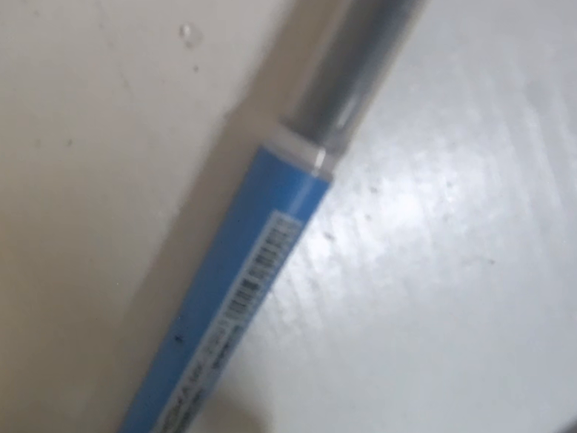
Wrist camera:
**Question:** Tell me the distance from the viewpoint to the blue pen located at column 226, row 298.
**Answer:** Maybe 7.9 cm.

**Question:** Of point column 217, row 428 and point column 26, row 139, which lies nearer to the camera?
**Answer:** The closer one is point column 26, row 139.

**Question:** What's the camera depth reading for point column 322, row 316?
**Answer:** It's roughly 9.6 cm from the lens.

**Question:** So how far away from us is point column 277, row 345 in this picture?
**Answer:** Somewhere near 9.6 cm.

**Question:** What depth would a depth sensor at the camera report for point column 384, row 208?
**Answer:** Estimated at 9.2 cm.

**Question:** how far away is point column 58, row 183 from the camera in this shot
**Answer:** The camera is 7.3 cm from point column 58, row 183.

